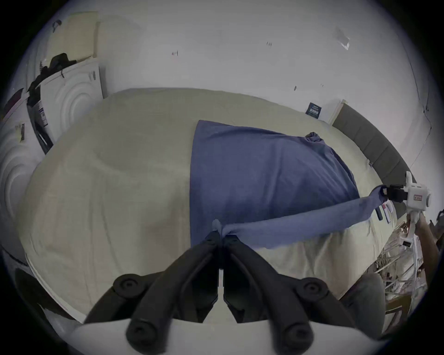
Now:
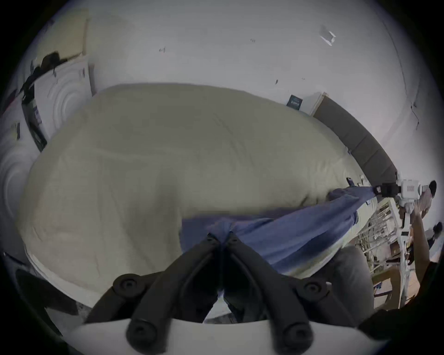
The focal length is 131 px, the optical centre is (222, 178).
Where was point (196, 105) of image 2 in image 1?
[210, 112]
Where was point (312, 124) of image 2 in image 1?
[332, 133]
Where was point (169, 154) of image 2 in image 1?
[172, 173]
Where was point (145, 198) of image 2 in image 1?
[139, 228]
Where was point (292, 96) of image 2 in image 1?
[311, 104]
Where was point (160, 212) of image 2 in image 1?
[156, 249]
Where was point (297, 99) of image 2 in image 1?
[315, 106]
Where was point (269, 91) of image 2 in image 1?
[288, 98]
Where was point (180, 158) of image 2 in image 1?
[185, 178]
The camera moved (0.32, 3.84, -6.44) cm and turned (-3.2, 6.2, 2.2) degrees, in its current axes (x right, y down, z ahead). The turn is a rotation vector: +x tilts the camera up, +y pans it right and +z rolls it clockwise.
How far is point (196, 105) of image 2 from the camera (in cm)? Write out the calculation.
Same point in image 1: (210, 112)
Lens distortion: too large to triangulate
Estimated depth ≈ 51.9 cm
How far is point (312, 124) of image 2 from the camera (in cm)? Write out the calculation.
Same point in image 1: (332, 133)
Lens distortion: too large to triangulate
Estimated depth ≈ 89.3 cm
